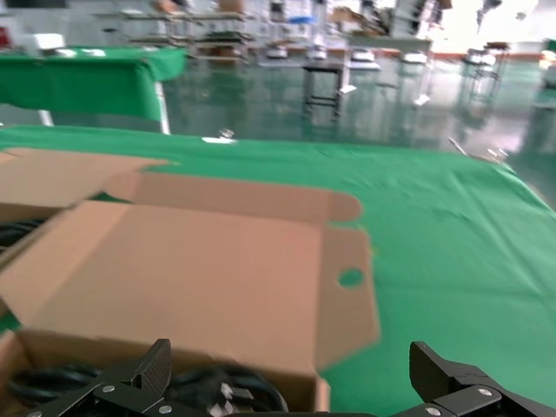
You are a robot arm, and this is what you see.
**For my depth test, please say which of the surface at x=166, y=318 and the surface at x=32, y=92 is the farther object. Reply in plain English.**
The surface at x=32, y=92, I'd say.

**For my depth test, please say which of the surface at x=347, y=298 and the surface at x=457, y=373 is the farther object. Reply in plain English.**
The surface at x=347, y=298, I'd say.

**For my depth test, please say which of the surface at x=268, y=232 and the surface at x=63, y=182 is the farther object. Reply in plain English.**
The surface at x=63, y=182, I'd say.

**Give the depth of the surface at x=334, y=217 relative to the camera. Answer in centimeters. Reply in plain English.**
It's 39.0 cm away.

